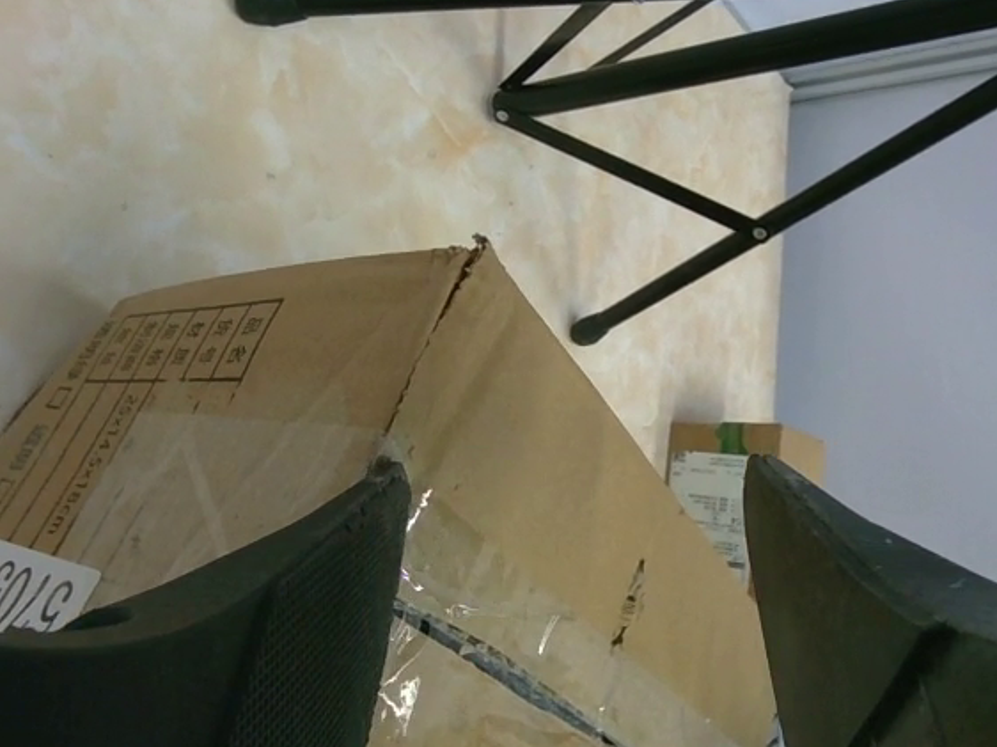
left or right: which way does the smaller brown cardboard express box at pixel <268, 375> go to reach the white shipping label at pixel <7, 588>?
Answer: left
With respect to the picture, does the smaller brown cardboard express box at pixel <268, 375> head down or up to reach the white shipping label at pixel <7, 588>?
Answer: down
